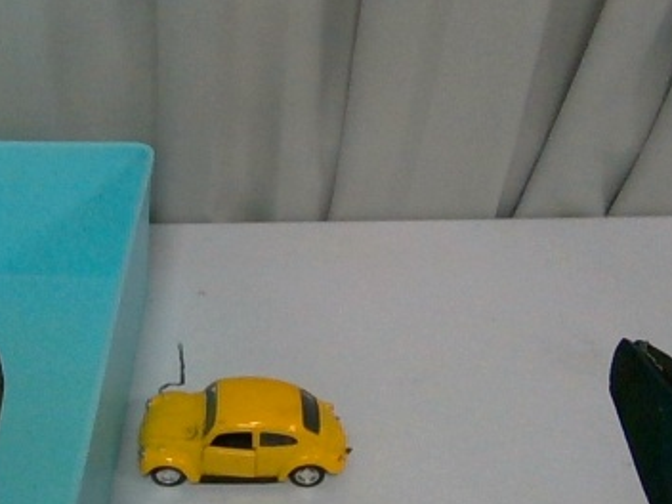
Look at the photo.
### How far forward, along the gripper's axis, is the yellow toy car from the tips of the jaws? (in meters)
0.180

### up/down in my cam frame to face the yellow toy car
down

